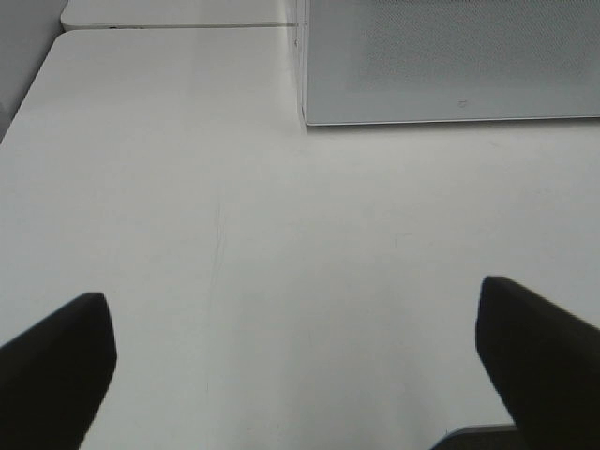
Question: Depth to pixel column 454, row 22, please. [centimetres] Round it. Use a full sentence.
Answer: The distance from the camera to pixel column 454, row 22 is 44 cm.

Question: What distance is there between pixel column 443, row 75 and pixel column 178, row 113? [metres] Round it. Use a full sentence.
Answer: The direct distance between pixel column 443, row 75 and pixel column 178, row 113 works out to 0.30 m.

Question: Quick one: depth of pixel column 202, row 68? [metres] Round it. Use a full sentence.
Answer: Seen from the camera, pixel column 202, row 68 lies at a depth of 0.62 m.

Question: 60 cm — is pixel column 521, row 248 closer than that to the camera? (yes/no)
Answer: yes

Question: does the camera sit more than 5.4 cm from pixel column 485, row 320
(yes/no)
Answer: yes

